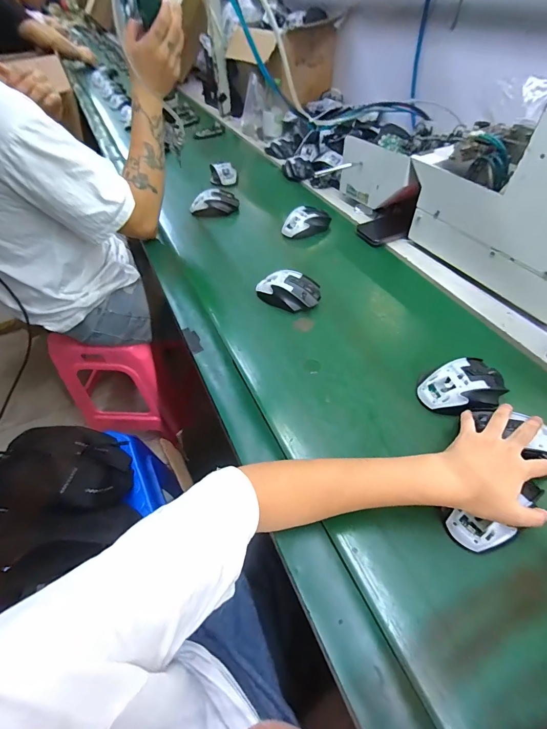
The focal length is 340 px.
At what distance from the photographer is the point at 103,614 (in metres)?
0.197

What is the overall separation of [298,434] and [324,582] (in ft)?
0.530

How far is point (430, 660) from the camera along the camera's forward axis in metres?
0.308

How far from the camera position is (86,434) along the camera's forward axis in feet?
1.981

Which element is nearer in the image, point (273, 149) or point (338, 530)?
point (338, 530)

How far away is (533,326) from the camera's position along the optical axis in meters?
0.557

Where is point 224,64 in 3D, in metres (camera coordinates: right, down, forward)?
(-0.181, -1.108, 1.274)

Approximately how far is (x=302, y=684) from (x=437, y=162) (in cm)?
84.8

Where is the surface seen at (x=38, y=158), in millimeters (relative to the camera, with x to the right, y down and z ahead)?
(-387, -339, 567)

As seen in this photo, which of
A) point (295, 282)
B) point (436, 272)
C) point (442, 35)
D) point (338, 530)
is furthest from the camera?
point (442, 35)

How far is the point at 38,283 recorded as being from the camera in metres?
0.756

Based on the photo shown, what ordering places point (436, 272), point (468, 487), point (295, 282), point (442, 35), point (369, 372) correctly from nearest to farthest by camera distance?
point (468, 487) < point (369, 372) < point (295, 282) < point (436, 272) < point (442, 35)

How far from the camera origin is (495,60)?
720 millimetres

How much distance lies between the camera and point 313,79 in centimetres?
109.1

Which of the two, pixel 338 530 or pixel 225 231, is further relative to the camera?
pixel 225 231

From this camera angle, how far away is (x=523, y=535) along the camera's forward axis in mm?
351

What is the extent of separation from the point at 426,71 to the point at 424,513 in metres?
1.013

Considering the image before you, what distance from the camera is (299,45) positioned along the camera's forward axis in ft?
3.379

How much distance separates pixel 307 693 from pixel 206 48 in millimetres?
1834

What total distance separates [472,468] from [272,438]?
0.716 ft

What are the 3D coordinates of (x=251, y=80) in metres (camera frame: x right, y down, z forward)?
(-0.073, -0.935, 1.135)

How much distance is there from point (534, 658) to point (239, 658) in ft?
1.084

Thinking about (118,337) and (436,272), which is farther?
(118,337)
